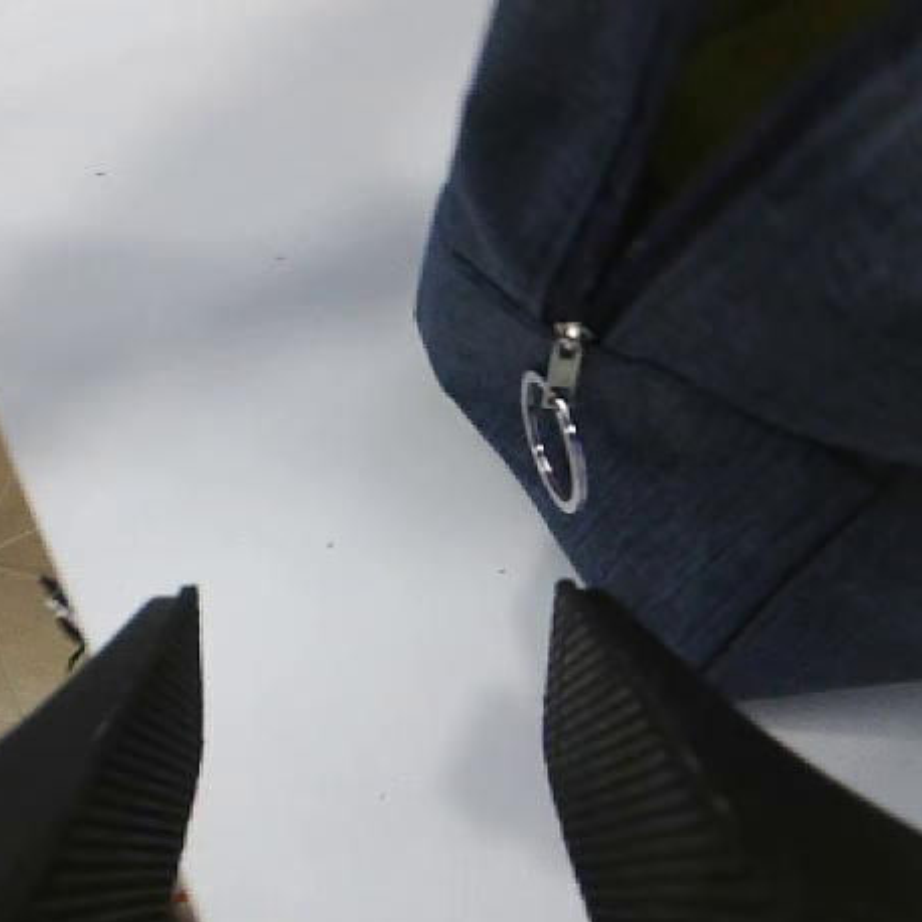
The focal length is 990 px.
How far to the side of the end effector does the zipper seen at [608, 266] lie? right by 0.040 meters
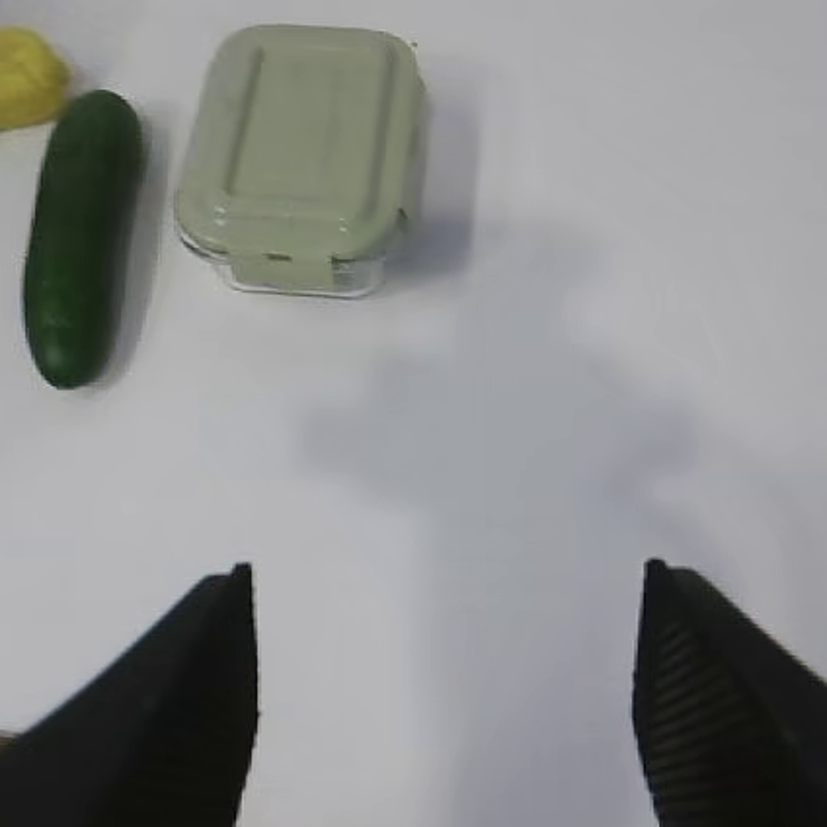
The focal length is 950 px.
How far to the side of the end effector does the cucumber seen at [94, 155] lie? left by 0.161 meters
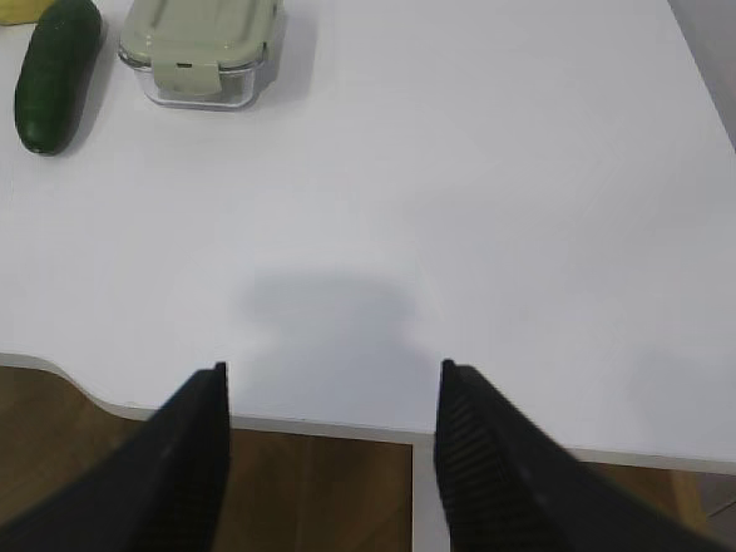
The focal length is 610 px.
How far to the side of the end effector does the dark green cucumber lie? left by 0.188 meters
